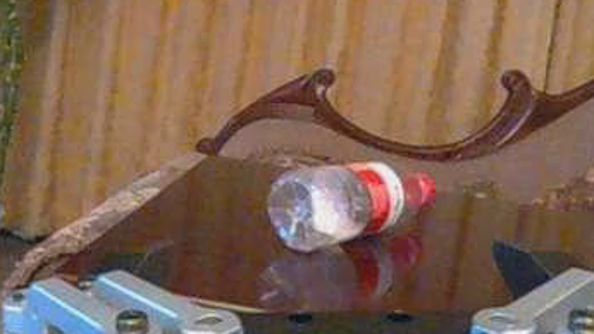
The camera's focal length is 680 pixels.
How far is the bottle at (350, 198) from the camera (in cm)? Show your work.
Actual size ~ 5.9 cm
Opposite edges: (348, 166), (354, 238)
Apparent size = sqrt((354 - 348)**2 + (238 - 166)**2) = 72 px
Distance = focal length * actual size / apparent size = 680 * 5.9 / 72 = 55.7 cm
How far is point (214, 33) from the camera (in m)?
2.525
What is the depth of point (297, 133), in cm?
194.6
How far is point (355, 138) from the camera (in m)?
1.978
